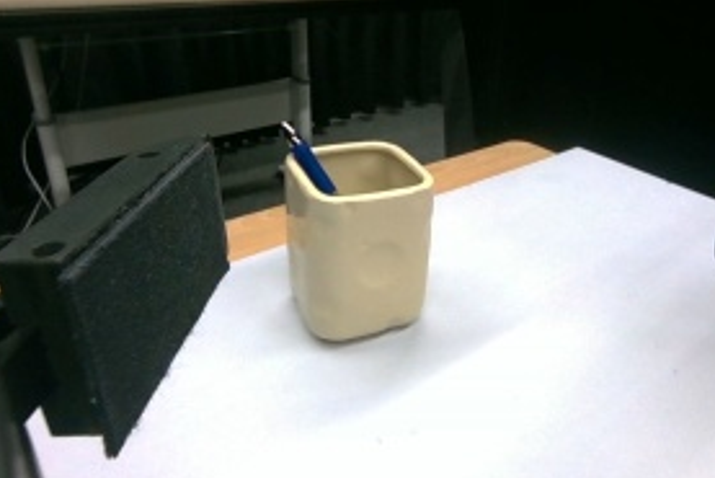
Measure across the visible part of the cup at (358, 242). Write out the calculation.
Actual span ≈ 13.2 cm
Edges: (358, 143), (358, 339)
Span in the image = 339 − 143 = 196 px
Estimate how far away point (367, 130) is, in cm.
255.9
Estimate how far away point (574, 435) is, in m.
0.309
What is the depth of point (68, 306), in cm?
6.1
